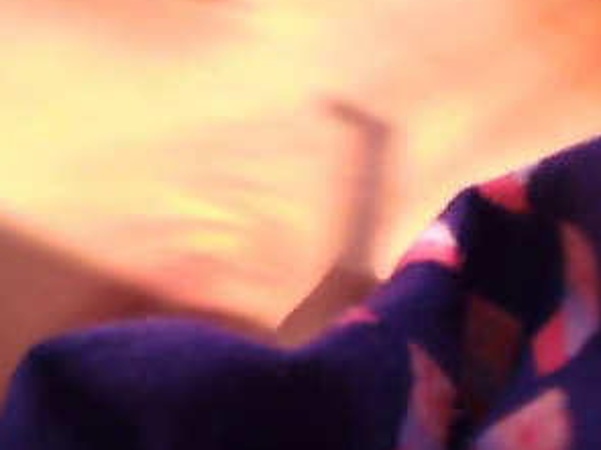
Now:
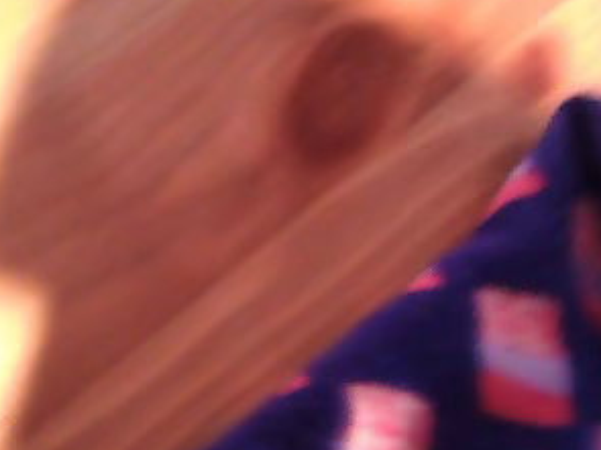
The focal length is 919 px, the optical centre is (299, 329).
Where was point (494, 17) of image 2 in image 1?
[298, 240]
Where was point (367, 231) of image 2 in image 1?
out of view
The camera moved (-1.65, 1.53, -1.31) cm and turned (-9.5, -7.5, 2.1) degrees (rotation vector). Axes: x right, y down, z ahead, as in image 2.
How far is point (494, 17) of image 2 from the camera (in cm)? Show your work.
Match in image 1: (298, 240)
Lens distortion: small
Corrected for the turn = (298, 240) rotated by (9.5, 7.5, -2.1) degrees = (415, 78)
Disparity in x = 415 - 494 = -79 px
Pixels from centre = 415 - 299 = 116 px
Depth = (focal length * move right - pixels from centre * move ahead) / disparity = (919 * (-1.65) - 116 * (-1.31)) / (-79) = (-1516.35 - (-151.96)) / (-79) = -1364.39 / (-79) = 17.3 cm
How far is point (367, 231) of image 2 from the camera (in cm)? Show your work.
Match in image 1: out of view, so can't triangulate
Depth by eye: about 15.9 cm
